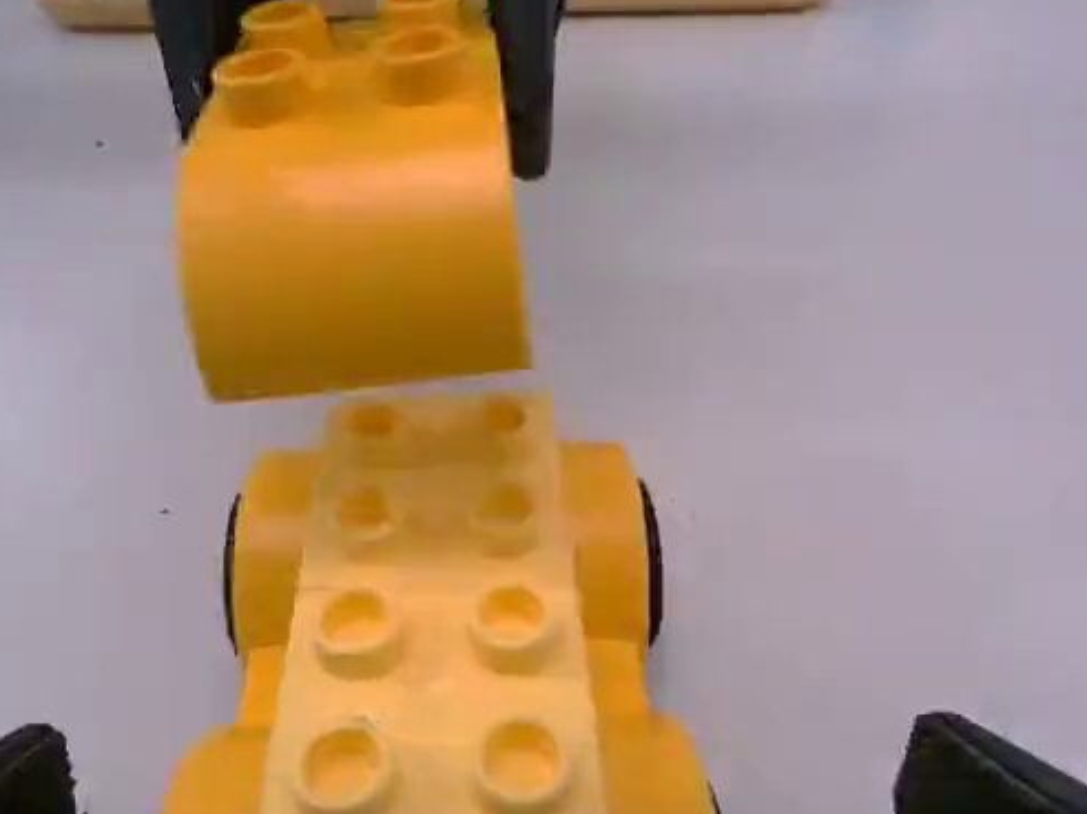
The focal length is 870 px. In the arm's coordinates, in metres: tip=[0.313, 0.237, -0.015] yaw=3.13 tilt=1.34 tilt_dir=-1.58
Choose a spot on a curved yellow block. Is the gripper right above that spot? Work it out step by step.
Curved yellow block: at (346, 224)
Spot straight below the gripper: (491, 768)
Gap right in the image ≈ -0.012 m
Gap up in the image ≈ 0.020 m
Image right, in the arm's axes = (cos(yaw), sin(yaw)) = (cos(3.13), sin(3.13)) = (-1.000, 0.012)
Image up, in the arm's axes = (-sin(yaw), cos(yaw)) = (-0.012, -1.000)
Move = gap right · image right + gap up · image up = -0.012 · (-1.000, 0.012) + 0.020 · (-0.012, -1.000) = (0.012, -0.020) m
Goal = tip + move = (0.313, 0.237) + (0.012, -0.020) = (0.325, 0.217) m
Distance to move = √(0.012² + (-0.020)²) = 0.023 m
Lined up (within 0.02 m)? 0.023 ≥ 0.02, so no
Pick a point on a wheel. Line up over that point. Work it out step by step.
Wheel: at (229, 551)
Spot straight below the gripper: (491, 768)
Gap right in the image ≈ -0.037 m
Gap up in the image ≈ 0.036 m
Image right, in the arm's axes = (cos(yaw), sin(yaw)) = (cos(3.13), sin(3.13)) = (-1.000, 0.012)
Image up, in the arm's axes = (-sin(yaw), cos(yaw)) = (-0.012, -1.000)
Move = gap right · image right + gap up · image up = -0.037 · (-1.000, 0.012) + 0.036 · (-0.012, -1.000) = (0.037, -0.036) m
Goal = tip + move = (0.313, 0.237) + (0.037, -0.036) = (0.350, 0.201) m
Distance to move = √(0.037² + (-0.036)²) = 0.052 m
Lined up before moving (within 0.02 m)? 0.052 ≥ 0.02, so no
